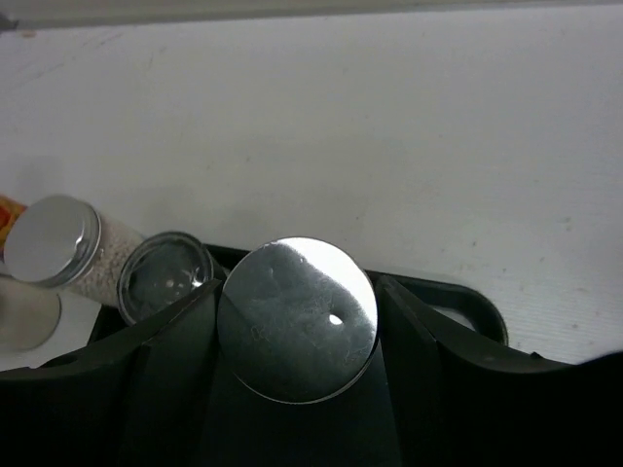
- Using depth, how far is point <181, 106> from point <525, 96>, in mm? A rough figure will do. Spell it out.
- three hundred sixty-eight millimetres
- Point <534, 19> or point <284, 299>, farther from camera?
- point <534, 19>
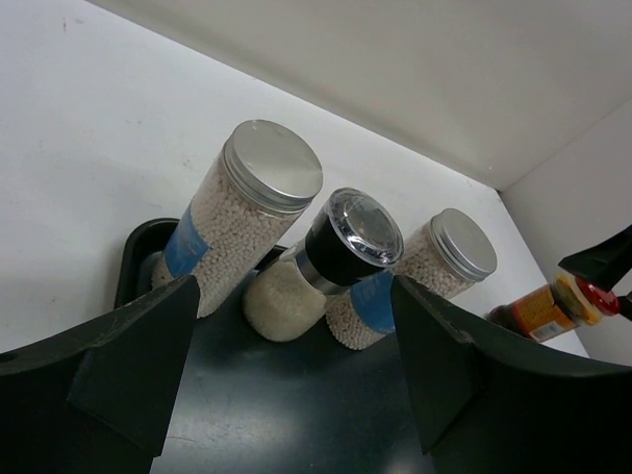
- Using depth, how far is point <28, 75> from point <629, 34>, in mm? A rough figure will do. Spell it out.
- eight hundred eleven millimetres
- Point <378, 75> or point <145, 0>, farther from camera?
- point <378, 75>
